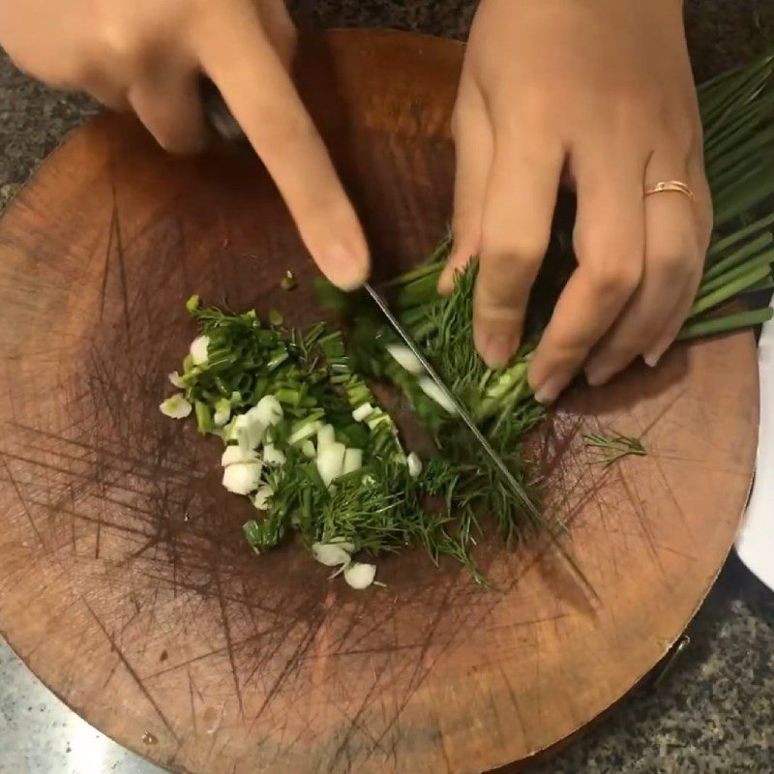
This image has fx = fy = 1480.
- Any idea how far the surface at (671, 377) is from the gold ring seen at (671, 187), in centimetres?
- ~8.4cm
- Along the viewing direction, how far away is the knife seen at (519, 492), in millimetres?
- ~529mm
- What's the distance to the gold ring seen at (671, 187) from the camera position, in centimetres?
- ~50.0cm
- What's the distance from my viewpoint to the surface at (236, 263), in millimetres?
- ~569mm
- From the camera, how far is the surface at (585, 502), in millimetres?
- ~543mm
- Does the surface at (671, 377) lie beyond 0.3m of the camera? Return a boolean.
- true
